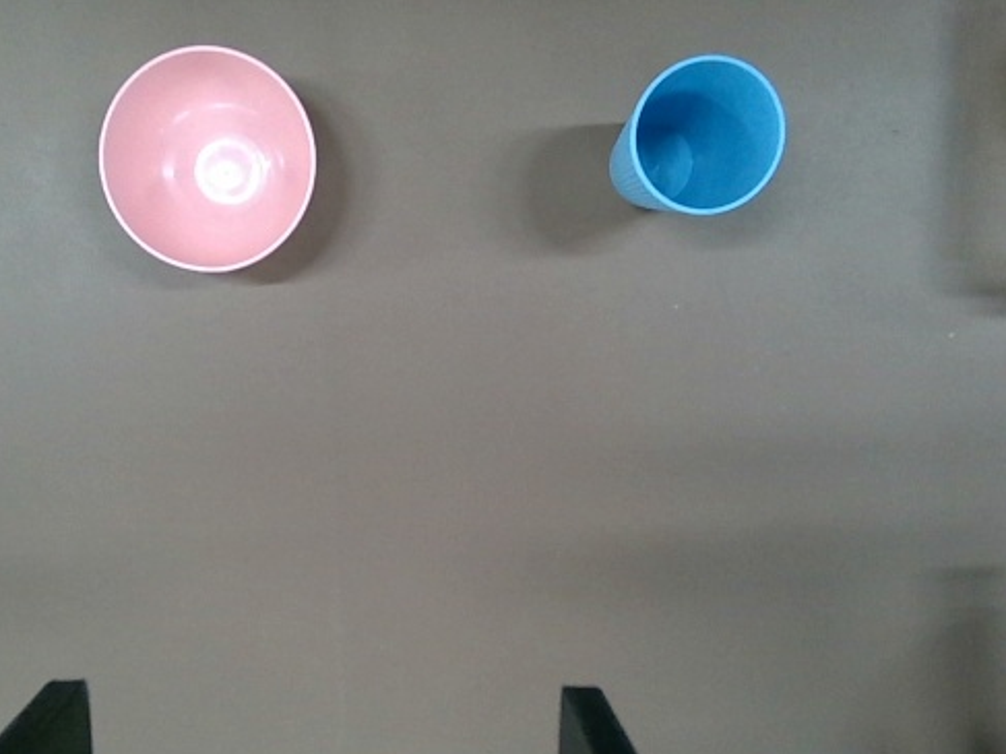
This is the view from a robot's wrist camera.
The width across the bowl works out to 13.5 centimeters.
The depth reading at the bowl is 53.0 centimeters.
